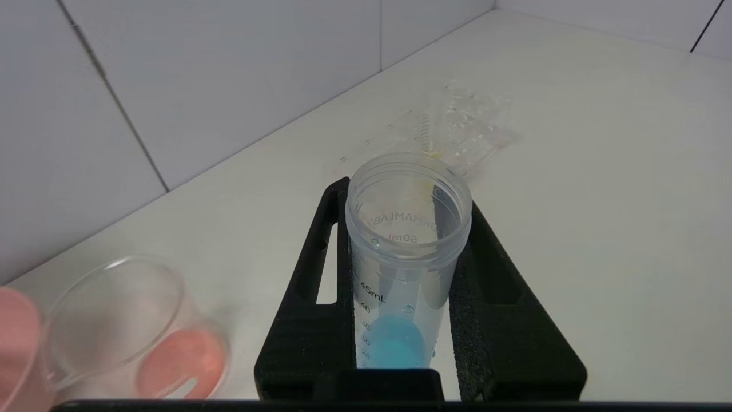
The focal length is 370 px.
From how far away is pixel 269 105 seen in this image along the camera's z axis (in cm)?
50.7

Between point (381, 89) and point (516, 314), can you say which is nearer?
point (516, 314)

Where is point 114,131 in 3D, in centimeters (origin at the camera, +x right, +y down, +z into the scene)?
(-25.3, -7.3, 37.2)

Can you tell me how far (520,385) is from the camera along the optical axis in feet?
0.206

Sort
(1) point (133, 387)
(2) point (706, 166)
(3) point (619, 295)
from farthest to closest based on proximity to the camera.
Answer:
(2) point (706, 166) > (3) point (619, 295) > (1) point (133, 387)

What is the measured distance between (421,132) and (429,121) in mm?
30

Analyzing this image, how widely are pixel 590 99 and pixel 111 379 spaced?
0.694 m

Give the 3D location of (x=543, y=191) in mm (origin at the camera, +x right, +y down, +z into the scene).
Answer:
(215, -14, 435)

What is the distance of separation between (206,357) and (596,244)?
15.49 inches

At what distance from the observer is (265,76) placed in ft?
1.571

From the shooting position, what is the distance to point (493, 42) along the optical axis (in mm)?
713

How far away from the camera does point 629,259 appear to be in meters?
0.368

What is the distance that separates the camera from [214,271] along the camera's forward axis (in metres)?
0.373

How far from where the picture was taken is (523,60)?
2.173 ft

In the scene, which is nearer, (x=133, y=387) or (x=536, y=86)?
(x=133, y=387)

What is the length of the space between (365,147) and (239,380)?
1.031 feet

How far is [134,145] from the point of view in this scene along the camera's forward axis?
395mm
